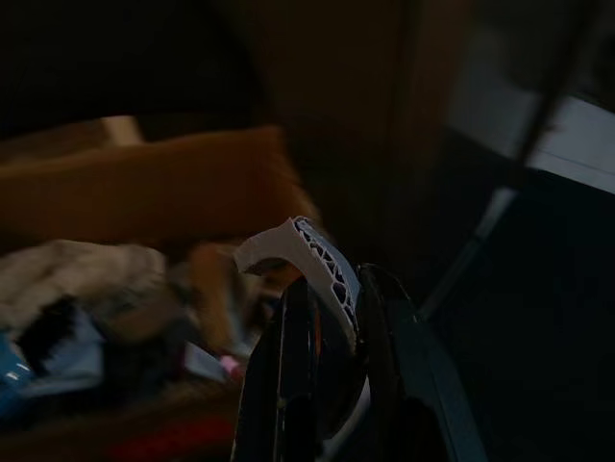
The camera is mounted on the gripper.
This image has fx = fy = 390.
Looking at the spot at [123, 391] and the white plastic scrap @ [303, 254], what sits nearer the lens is the white plastic scrap @ [303, 254].
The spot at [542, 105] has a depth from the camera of 35.5 inches.
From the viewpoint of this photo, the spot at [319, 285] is 3.8 inches away.
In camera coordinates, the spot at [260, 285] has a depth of 18.7 inches.
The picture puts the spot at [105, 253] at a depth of 16.6 inches.
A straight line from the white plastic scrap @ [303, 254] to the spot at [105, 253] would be 15.2 inches long.
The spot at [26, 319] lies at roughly 15.2 inches from the camera.
